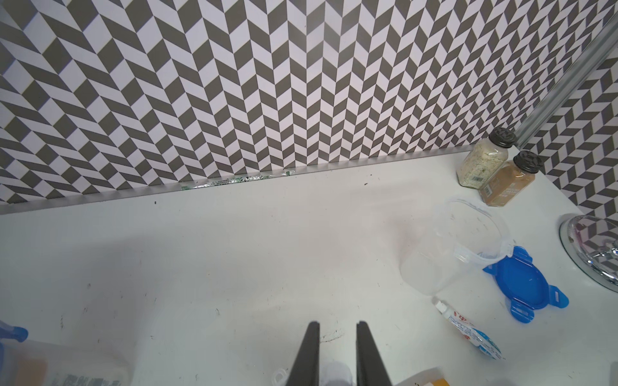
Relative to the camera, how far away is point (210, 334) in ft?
0.91

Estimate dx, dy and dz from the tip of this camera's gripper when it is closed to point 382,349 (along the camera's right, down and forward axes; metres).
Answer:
(0.071, 0.126, 0.192)

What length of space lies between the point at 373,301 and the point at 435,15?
1.375 ft

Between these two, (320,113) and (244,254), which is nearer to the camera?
(244,254)

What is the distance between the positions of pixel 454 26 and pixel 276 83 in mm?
301

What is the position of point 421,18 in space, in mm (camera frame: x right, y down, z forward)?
(142, -271, 331)

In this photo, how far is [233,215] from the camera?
374 millimetres

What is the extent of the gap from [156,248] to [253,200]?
0.525 feet

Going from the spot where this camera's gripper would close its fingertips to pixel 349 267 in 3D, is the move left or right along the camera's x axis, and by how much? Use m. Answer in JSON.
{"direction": "right", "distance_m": 0.034}

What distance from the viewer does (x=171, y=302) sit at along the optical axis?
0.958 feet

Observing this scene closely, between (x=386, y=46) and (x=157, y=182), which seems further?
(x=157, y=182)

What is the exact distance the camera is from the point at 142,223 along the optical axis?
352 mm

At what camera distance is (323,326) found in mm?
295

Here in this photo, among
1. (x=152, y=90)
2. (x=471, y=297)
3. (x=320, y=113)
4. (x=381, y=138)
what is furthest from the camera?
(x=381, y=138)

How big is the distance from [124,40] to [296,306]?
14.99 inches

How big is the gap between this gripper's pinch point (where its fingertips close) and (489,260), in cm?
21.2

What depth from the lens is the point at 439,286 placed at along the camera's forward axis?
11.74 inches

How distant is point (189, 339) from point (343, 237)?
251 mm

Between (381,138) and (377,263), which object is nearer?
(377,263)

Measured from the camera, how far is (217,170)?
42.3cm

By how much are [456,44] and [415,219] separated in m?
0.29

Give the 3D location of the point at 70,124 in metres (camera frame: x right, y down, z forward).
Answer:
(-0.364, -0.110, 0.305)

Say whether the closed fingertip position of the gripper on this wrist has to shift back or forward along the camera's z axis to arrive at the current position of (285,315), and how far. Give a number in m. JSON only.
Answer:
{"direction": "forward", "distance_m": 0.202}

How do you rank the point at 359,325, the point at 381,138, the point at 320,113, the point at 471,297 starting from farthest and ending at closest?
the point at 381,138 → the point at 320,113 → the point at 471,297 → the point at 359,325

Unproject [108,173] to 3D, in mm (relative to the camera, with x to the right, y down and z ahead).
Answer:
(-376, -53, 370)

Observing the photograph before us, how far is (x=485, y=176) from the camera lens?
0.44 m

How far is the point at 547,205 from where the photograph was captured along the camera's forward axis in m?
0.47
